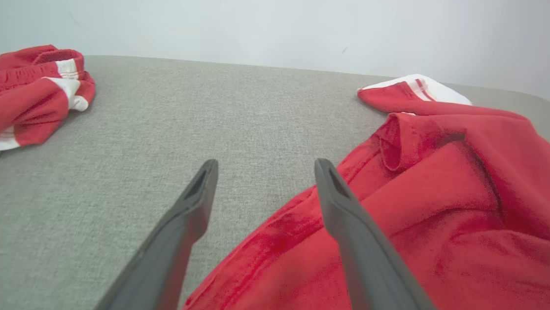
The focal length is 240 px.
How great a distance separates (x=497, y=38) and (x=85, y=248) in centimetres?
89.0

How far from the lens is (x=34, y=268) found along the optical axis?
12.3cm

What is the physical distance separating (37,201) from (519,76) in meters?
1.03

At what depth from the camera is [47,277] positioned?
121 mm

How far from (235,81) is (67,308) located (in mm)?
284

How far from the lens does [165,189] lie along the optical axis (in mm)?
172

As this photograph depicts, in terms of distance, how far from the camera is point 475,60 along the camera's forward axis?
625 mm

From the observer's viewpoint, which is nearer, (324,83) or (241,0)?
(324,83)

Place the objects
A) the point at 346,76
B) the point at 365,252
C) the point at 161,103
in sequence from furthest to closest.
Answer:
the point at 346,76 → the point at 161,103 → the point at 365,252

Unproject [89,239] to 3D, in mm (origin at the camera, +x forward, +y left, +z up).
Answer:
(139, 116, -53)

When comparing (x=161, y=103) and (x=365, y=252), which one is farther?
(x=161, y=103)

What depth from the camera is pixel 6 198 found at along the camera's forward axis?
0.488 ft

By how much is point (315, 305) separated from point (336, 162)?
0.12 meters

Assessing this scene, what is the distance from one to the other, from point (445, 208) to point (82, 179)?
0.26 m

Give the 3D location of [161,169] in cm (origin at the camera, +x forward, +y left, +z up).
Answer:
(18.5, 9.1, -1.1)

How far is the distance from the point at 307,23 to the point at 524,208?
505 mm

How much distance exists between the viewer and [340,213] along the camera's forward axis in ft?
0.26

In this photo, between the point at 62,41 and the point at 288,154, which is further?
the point at 62,41

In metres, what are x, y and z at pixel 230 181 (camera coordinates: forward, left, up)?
(0.186, 0.035, -0.021)

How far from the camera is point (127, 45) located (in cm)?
50.4

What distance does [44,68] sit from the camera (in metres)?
0.21

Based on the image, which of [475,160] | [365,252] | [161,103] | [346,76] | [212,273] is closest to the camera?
[365,252]

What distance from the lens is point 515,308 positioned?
13.1 cm
